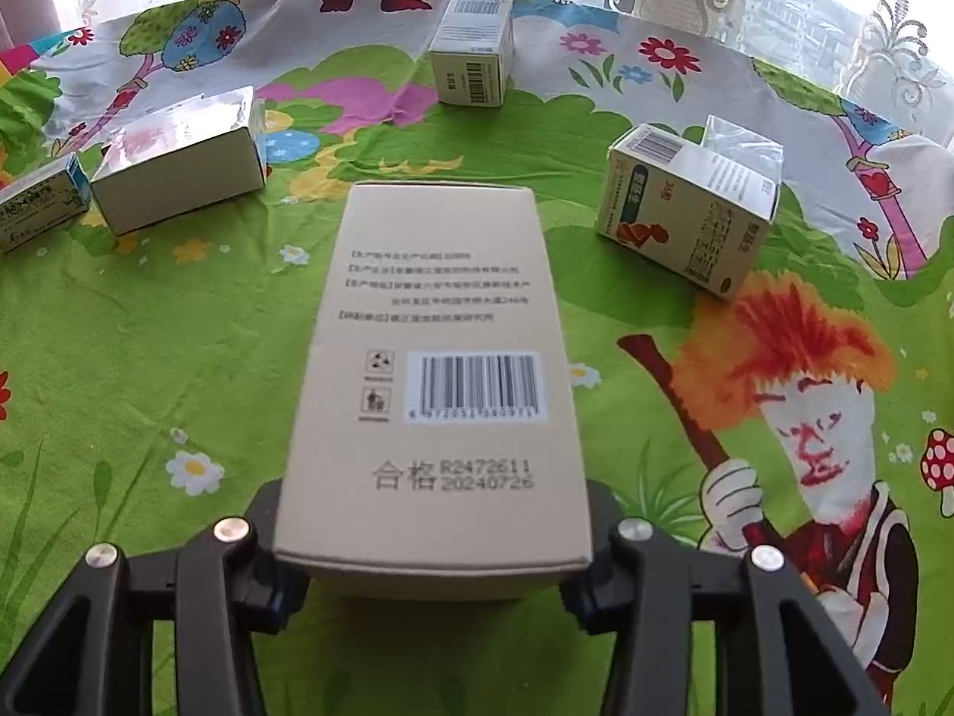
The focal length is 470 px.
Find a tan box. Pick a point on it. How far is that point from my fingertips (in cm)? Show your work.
Where the fingertips would meet: pixel (437, 449), depth ≈ 12.9 cm
Tan box: pixel (434, 476), depth ≈ 7.1 cm
Forward = object depth - fingertip depth = 7.1 - 12.9 = -5.8 cm
Right of the fingertips ≈ -0.1 cm
Down from the fingertips ≈ -1.2 cm
Straight-line distance = √(forward² + right² + down²) = √((-5.8)² + (-0.1)² + (-1.2)²) = 5.9 cm
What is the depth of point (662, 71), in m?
0.248
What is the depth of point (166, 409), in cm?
13.6
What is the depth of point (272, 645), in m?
0.091
